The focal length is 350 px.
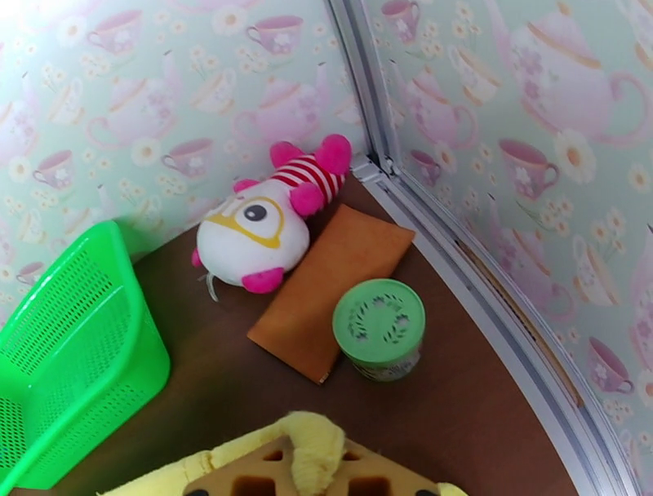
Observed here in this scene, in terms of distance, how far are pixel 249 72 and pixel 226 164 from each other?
0.126 metres

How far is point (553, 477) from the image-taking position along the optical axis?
17.1 centimetres

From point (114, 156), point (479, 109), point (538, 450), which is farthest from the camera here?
point (114, 156)

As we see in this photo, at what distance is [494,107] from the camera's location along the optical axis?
228 mm

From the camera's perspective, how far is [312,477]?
0.211ft

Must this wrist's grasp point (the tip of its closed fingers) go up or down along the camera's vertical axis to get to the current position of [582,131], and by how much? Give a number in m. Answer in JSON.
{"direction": "up", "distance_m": 0.138}

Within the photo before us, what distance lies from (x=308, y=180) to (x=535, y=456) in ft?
1.079

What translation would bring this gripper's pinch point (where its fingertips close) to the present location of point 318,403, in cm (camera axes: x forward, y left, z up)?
(17.8, 0.4, -6.0)

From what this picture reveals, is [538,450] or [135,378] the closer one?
[538,450]

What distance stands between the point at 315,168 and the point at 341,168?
2.8cm

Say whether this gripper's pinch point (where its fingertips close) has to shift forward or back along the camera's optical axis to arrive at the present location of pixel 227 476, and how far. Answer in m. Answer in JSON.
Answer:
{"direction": "back", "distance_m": 0.024}

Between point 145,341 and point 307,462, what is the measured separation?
0.251 meters

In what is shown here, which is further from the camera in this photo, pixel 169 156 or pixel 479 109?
pixel 169 156

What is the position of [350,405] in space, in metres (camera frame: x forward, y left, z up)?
(0.260, -0.024, -0.108)

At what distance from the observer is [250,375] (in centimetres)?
29.9

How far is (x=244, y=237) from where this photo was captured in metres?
0.302

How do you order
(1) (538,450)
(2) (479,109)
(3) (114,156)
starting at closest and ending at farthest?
(1) (538,450), (2) (479,109), (3) (114,156)

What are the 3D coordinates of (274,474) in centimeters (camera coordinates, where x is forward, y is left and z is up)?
(6.8, 1.1, -4.7)

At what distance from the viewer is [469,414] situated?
0.227 metres

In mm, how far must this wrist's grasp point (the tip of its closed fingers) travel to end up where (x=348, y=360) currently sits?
197

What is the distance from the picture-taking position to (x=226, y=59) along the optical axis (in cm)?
32.1

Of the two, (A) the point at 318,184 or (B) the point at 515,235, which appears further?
(A) the point at 318,184

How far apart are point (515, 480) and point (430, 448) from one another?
76mm

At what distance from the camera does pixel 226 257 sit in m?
0.307

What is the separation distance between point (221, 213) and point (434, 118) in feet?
0.790

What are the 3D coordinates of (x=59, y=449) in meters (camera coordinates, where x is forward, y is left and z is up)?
(0.240, 0.281, -0.194)

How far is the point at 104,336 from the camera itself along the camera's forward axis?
369mm
